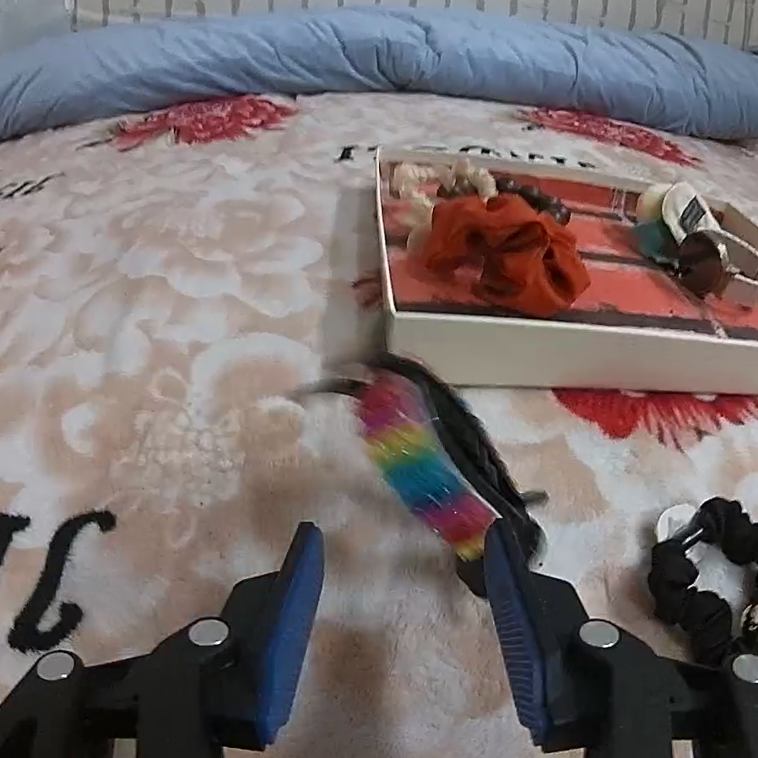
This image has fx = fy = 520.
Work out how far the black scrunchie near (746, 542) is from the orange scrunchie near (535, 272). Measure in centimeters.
about 15.9 cm
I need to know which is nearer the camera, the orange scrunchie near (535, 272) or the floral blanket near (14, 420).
the floral blanket
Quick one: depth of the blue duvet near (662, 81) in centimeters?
about 71.0 cm
